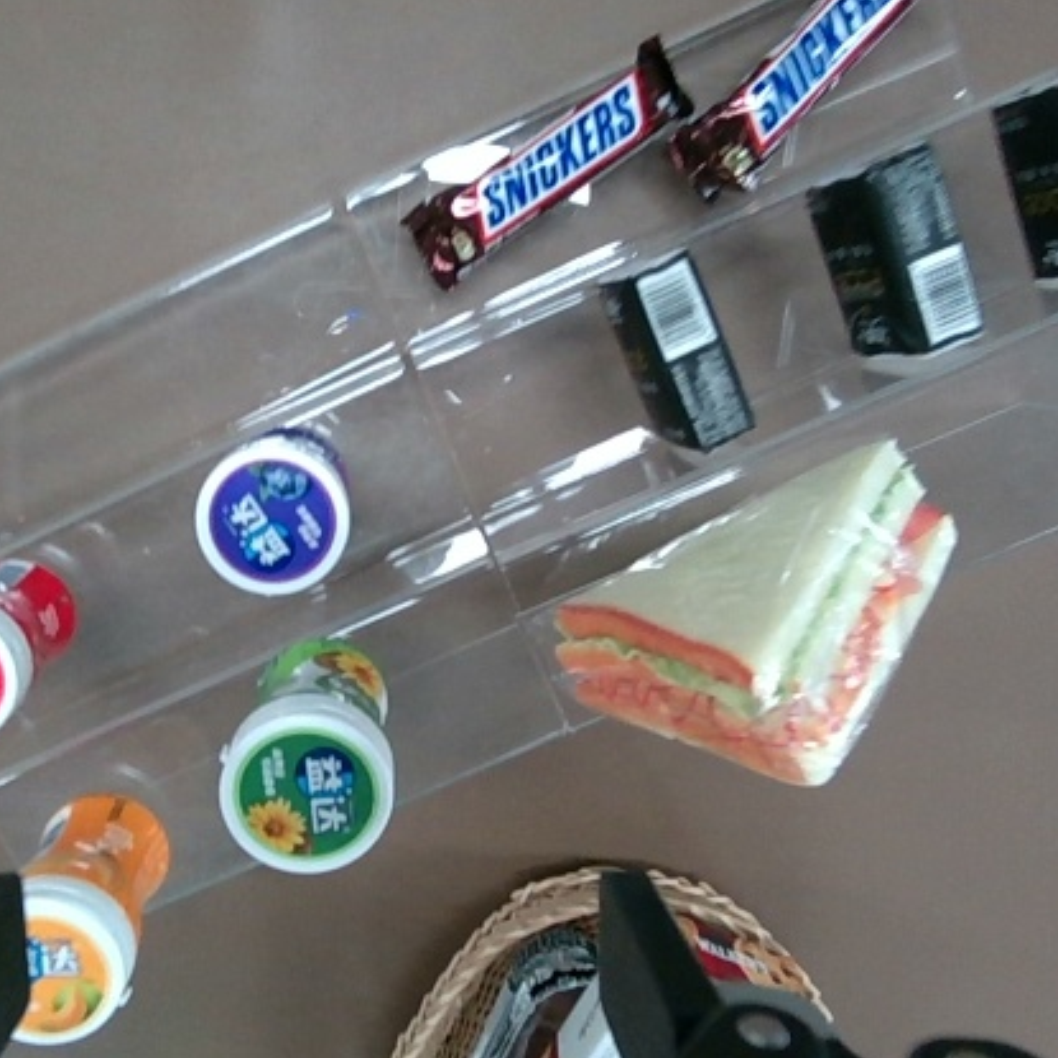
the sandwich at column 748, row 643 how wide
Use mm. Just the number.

131

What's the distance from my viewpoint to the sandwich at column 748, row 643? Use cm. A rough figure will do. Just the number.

28

